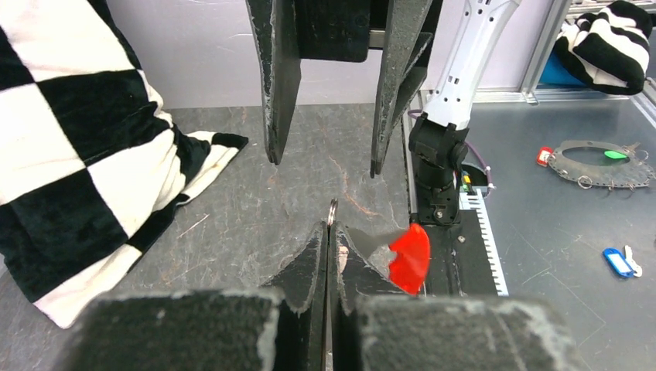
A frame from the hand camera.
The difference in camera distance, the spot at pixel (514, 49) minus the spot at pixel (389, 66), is 59.6 cm.
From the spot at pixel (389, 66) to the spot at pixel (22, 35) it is 57.2 cm.
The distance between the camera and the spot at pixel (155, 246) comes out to 58.6 cm.
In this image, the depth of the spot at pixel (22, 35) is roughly 45.5 cm.
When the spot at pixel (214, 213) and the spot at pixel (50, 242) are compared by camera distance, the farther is the spot at pixel (214, 213).
